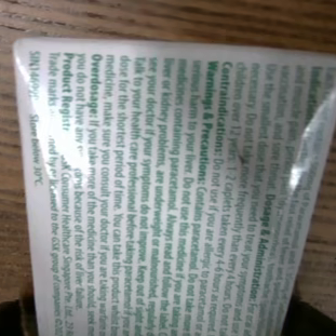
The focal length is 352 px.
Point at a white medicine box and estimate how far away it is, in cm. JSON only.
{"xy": [168, 195], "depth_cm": 5.9}
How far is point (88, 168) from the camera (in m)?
0.059
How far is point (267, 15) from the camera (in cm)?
7.4
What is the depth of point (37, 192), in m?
0.061
